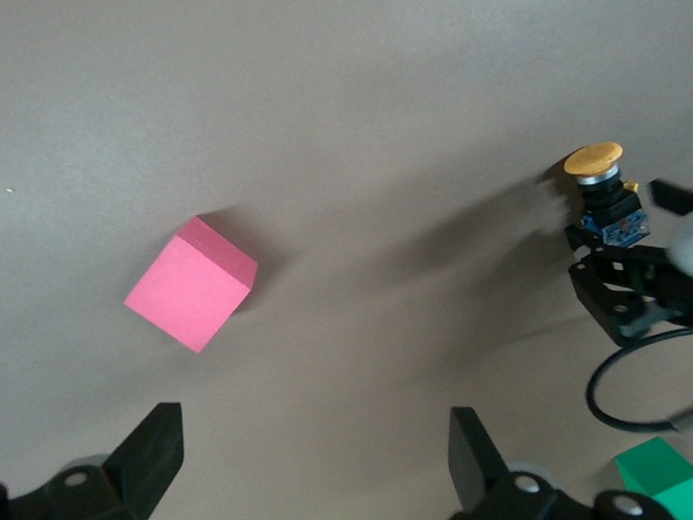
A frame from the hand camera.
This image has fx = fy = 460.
Quick one: depth of the surface at <147, 204>?
332 mm
Give me the range from the camera to the green cube.
406 mm
Point to a red cube, then give the depth in mm.
<191, 283>, 293 mm
Point to the button.
<605, 189>
What's the distance to the surface at <144, 495> from the camera position?
122 mm
